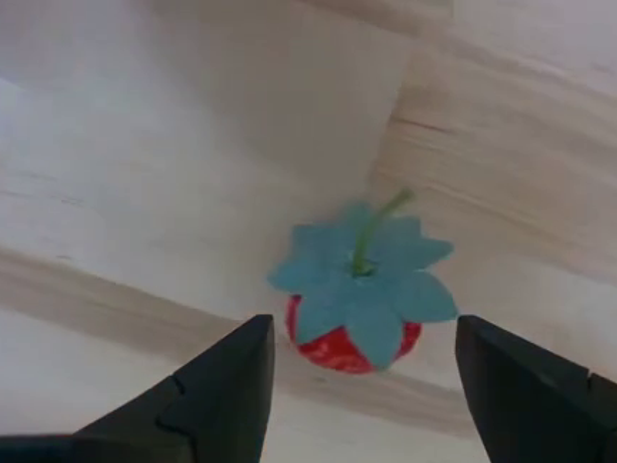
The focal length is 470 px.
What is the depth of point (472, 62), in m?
0.110
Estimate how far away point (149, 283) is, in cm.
12.9
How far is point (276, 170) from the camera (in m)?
0.119
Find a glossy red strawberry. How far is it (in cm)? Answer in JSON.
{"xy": [353, 332], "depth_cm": 10.8}
